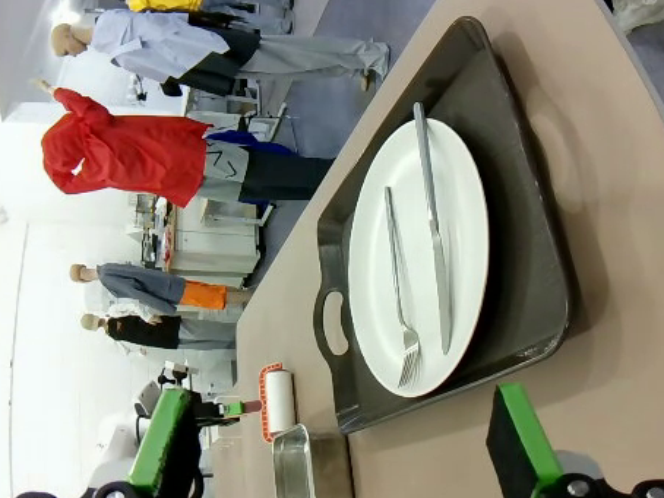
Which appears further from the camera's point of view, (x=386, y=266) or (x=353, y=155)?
(x=353, y=155)

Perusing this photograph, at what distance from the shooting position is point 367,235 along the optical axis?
0.589 metres

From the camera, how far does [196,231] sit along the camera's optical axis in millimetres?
4497

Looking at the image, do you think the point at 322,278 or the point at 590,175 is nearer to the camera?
the point at 590,175

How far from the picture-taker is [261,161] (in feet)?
8.526

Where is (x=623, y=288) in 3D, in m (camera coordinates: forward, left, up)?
(0.285, -0.175, -0.023)

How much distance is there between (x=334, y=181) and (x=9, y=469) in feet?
17.184

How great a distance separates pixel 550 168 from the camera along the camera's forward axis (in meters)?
0.354

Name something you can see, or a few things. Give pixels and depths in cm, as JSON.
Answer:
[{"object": "tray", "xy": [528, 267], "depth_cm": 36.4}]

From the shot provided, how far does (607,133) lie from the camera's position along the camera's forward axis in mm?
304

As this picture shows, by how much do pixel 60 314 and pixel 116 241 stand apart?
1084 millimetres

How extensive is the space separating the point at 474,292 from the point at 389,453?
0.242 meters

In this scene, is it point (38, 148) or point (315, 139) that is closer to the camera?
point (315, 139)

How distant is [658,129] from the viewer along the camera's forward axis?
10.42 inches

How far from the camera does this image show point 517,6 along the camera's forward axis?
0.393 m

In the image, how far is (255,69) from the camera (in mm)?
2286

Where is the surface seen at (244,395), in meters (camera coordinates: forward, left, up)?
(1.194, 0.205, -0.340)

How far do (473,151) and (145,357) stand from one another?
5552 mm
